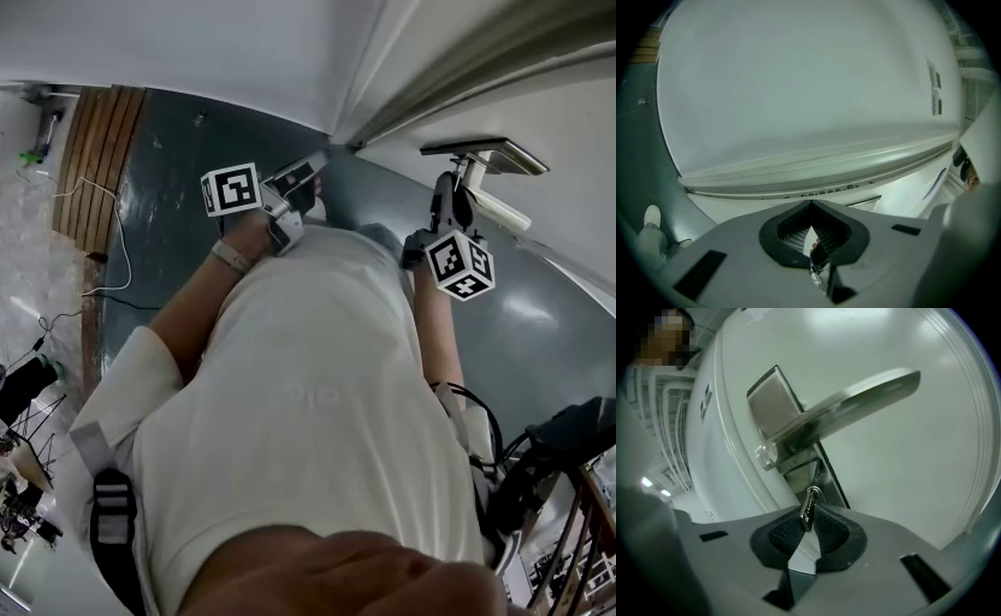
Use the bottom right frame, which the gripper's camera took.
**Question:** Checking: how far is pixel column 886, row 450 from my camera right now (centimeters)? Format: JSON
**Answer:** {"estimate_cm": 13.2}

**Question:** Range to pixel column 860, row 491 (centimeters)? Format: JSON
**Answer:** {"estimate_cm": 16.3}

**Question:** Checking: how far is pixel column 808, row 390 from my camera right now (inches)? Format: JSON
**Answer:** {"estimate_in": 5.3}

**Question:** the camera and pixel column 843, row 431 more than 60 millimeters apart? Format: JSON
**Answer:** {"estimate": true}

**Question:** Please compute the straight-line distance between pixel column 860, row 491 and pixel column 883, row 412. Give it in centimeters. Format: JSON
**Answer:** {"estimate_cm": 15.3}

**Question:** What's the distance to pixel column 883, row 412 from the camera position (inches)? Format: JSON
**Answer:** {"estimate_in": 4.6}

